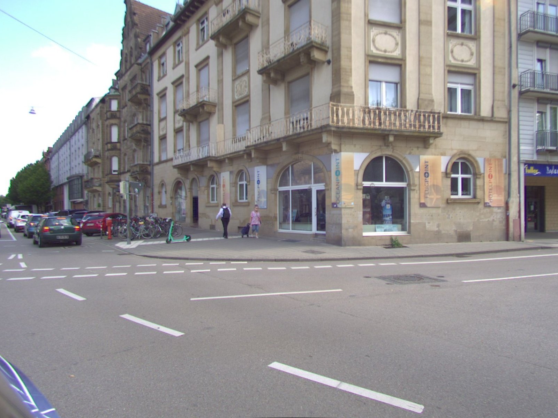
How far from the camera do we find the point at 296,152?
16.1m

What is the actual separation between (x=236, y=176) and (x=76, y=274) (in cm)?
1174

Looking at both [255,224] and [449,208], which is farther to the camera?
[255,224]

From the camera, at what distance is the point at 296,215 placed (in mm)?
17791

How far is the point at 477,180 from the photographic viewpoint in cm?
1556

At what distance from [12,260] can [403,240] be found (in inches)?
610

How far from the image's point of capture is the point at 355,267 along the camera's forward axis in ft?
35.7

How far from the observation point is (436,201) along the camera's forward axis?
15012 mm

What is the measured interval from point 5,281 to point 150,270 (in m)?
3.36

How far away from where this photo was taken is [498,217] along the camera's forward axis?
51.8 ft

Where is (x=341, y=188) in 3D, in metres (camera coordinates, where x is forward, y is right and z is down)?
(14.04, 2.55, -0.81)

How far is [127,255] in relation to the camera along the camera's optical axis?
15.4 metres

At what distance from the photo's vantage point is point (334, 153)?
14032 millimetres

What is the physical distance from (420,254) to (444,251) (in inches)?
52.8

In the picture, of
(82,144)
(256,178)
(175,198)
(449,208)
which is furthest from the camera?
(82,144)

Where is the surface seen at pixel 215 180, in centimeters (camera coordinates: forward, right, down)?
(2324, -420, -182)

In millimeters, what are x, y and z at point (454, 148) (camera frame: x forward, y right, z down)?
(15244, 7883, -2618)

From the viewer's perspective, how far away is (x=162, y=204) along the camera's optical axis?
31.0 metres

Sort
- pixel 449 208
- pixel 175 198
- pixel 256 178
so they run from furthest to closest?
1. pixel 175 198
2. pixel 256 178
3. pixel 449 208

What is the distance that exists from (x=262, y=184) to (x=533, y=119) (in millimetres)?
13916

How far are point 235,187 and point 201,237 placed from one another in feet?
11.8

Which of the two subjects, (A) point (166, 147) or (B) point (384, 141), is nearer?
(B) point (384, 141)

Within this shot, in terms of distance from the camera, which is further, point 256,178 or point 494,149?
point 256,178
